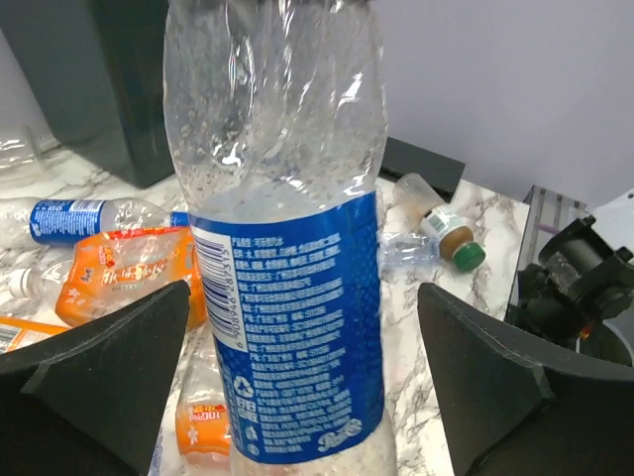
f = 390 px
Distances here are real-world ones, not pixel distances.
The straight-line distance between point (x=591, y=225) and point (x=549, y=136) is 12 inches.
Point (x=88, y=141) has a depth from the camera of 22 inches.
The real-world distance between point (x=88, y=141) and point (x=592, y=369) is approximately 25 inches.
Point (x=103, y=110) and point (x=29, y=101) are 8 inches apart.
